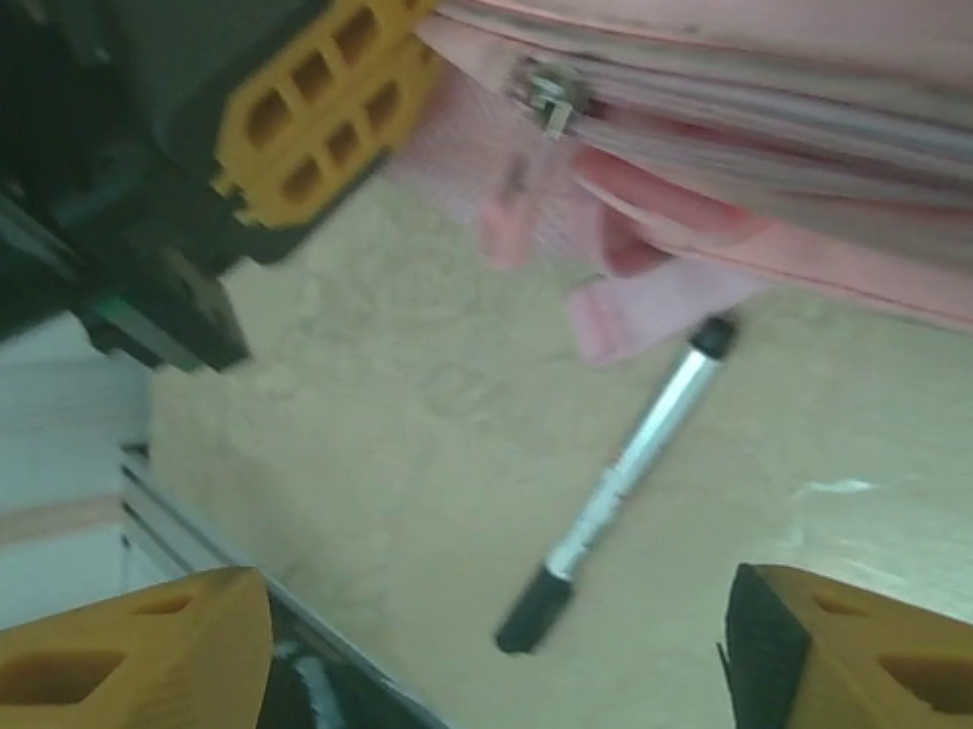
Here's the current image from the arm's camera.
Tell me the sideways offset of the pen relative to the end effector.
0.035 m to the right

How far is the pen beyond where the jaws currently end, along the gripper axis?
About 0.123 m

